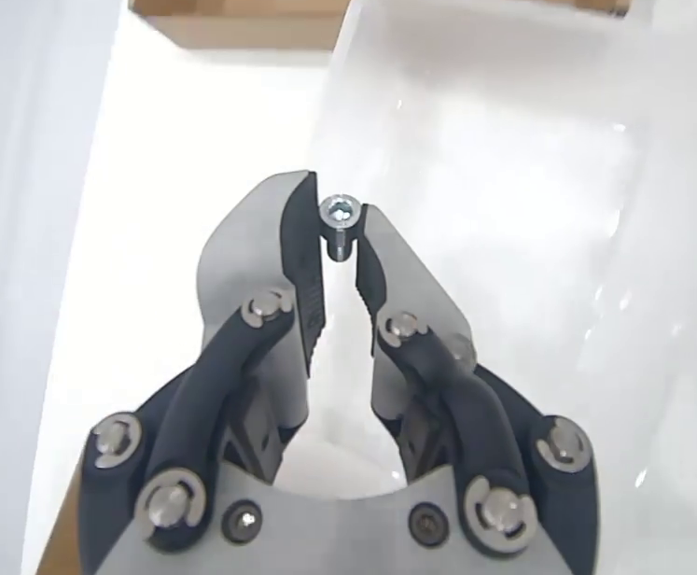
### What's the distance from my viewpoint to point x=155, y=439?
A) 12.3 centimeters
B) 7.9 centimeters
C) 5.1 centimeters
B

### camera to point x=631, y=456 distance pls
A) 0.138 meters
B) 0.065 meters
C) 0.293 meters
C

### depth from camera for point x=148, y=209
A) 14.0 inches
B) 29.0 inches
A

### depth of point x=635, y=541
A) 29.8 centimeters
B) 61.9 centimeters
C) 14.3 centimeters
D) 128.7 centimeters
A

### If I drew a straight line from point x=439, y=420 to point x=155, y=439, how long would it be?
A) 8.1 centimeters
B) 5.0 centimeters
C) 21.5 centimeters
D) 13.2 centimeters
B

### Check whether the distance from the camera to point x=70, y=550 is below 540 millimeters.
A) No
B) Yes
B

